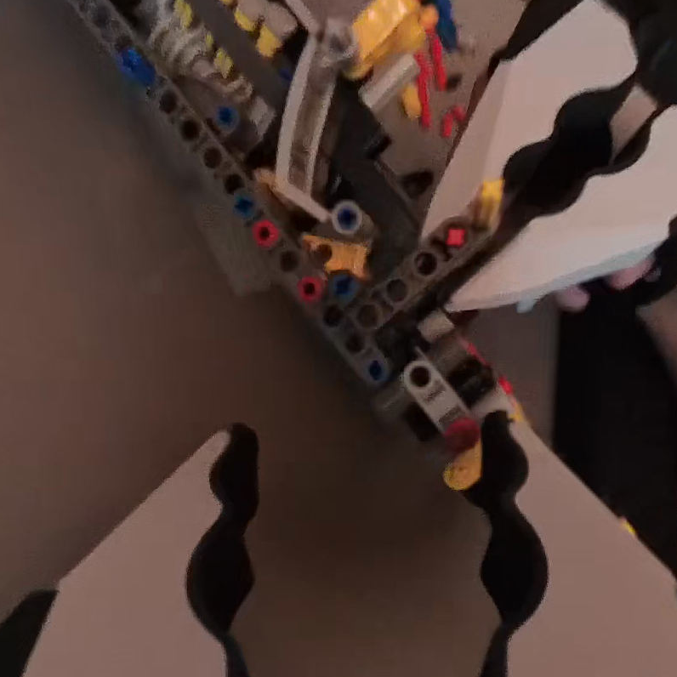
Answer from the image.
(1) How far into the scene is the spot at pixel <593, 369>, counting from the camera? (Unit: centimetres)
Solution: 34.9 cm.
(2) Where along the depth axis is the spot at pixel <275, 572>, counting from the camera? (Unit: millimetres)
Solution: 189 mm.
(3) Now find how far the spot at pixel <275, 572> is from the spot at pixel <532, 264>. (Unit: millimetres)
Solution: 108 mm.
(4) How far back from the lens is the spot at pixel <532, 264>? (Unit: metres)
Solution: 0.180 m.
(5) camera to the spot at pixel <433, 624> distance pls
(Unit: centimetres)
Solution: 21.8 cm.
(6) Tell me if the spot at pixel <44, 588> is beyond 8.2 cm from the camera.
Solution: Yes.
